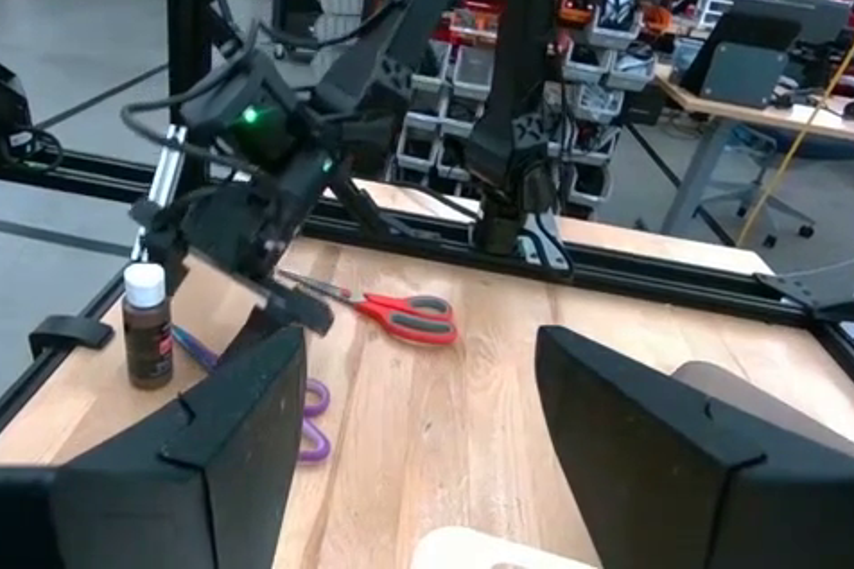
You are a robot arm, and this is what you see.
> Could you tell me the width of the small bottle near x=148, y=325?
around 3.4 cm
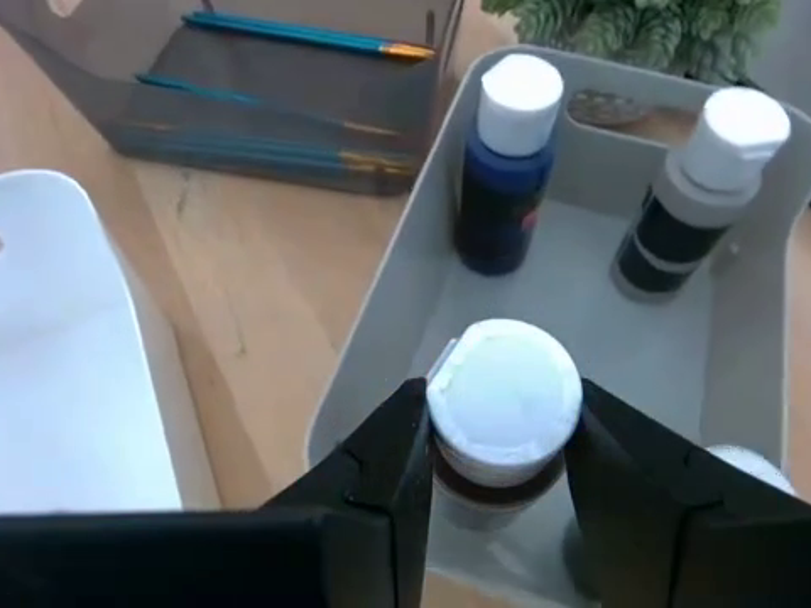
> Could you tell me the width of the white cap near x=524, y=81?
around 2.5 cm
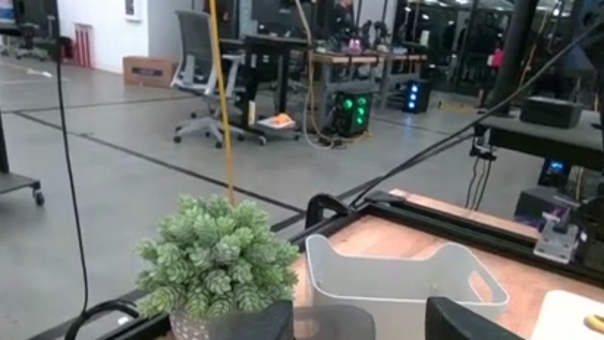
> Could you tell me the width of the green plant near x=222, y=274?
around 13.6 cm
